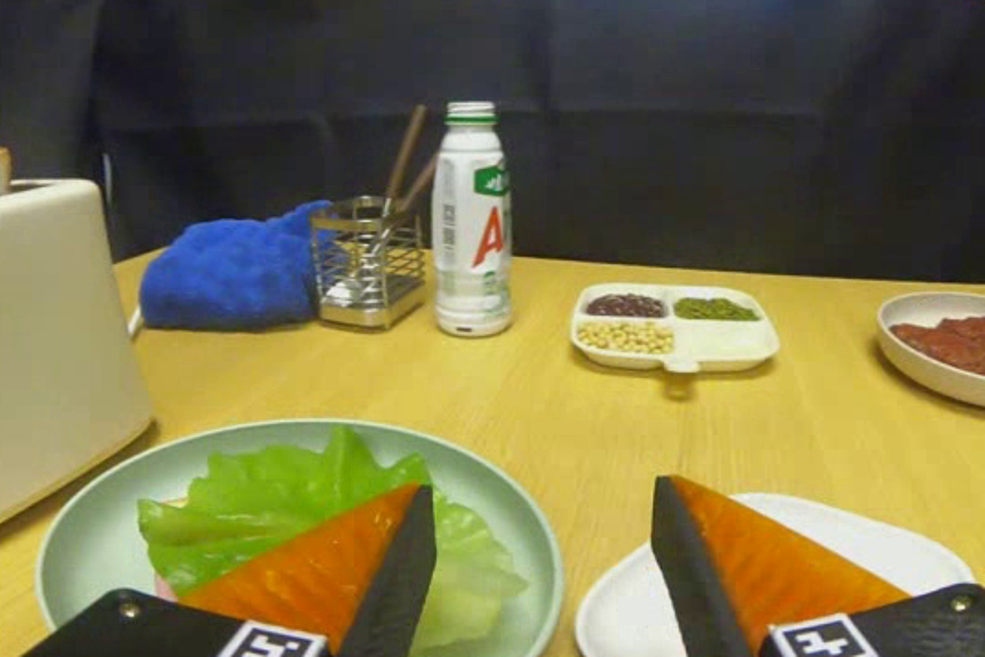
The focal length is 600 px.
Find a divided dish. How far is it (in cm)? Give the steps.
Position in the image: (677, 325)
Opposite edges: (569, 324), (778, 334)
Apparent span = √((778 - 569)² + (334 - 324)²) = 209 px
Physical span ≈ 16.5 cm
Distance = focal length · physical span / apparent span = 600 · 16.5 / 209 = 47.4 cm
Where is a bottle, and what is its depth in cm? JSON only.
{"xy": [472, 219], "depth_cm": 45.1}
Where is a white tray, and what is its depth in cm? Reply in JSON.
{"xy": [622, 632], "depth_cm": 17.3}
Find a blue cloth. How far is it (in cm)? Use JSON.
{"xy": [237, 270], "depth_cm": 46.3}
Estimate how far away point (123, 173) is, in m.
0.852
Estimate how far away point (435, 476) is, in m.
0.257
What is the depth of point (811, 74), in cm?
57.7
